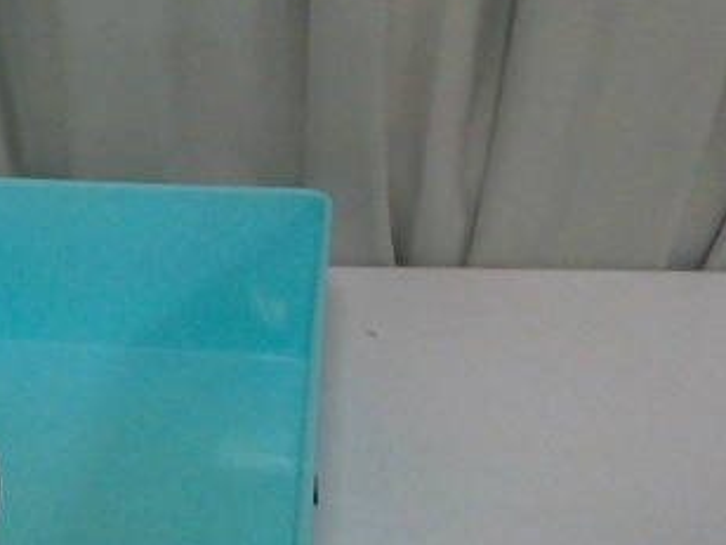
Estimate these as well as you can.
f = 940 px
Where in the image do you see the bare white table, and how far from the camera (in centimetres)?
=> 630,442, 49.4 cm
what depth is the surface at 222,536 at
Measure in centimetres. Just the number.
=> 41.8
